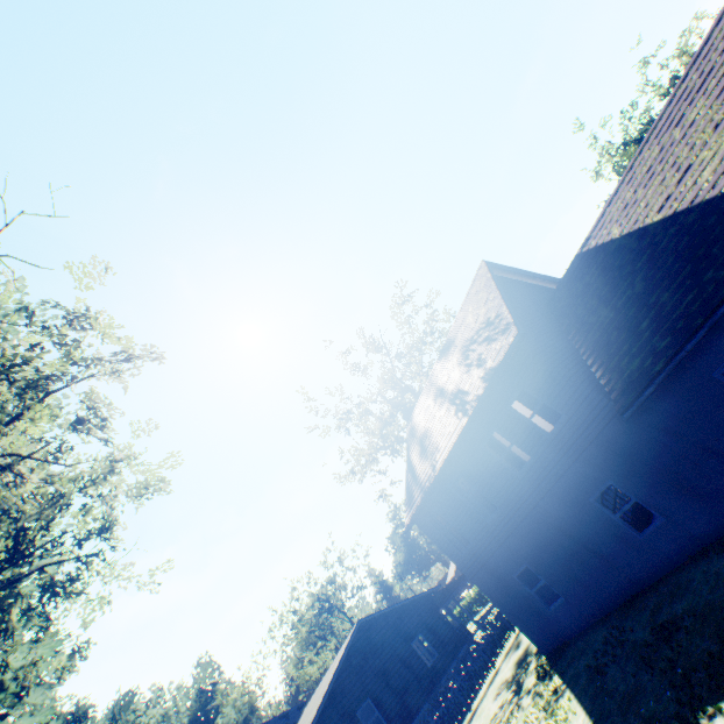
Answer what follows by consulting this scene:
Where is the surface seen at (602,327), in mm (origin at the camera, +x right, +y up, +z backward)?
(7688, 1084, -11784)

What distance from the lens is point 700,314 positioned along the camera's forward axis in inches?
336

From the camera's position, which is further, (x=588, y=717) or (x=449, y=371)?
(x=449, y=371)

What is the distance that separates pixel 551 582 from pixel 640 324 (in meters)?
9.46

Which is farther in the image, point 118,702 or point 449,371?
point 118,702

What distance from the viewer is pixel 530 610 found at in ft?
46.3

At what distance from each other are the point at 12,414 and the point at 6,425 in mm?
9320

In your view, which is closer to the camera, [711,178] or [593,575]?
[711,178]

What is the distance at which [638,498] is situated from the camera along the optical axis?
10.5 m

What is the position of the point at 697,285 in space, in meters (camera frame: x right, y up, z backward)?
(8.02, 1.81, -8.79)

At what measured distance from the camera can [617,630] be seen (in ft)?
34.8

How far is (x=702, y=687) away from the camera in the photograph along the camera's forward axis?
644cm

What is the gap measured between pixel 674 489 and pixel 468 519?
7293 millimetres

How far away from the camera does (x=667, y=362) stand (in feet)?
29.8

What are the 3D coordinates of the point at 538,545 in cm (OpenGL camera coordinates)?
(632, -655, -1316)

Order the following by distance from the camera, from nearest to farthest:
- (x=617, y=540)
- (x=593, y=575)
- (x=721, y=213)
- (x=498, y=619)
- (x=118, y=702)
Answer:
1. (x=721, y=213)
2. (x=617, y=540)
3. (x=593, y=575)
4. (x=498, y=619)
5. (x=118, y=702)

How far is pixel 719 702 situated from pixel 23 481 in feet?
49.3

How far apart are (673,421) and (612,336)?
2.89 meters

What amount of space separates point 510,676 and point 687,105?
22.0 m

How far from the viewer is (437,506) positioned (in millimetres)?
16198

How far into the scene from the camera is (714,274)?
846cm

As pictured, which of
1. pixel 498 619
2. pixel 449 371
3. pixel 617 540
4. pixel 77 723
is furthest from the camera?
pixel 77 723

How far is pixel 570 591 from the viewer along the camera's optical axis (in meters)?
12.7
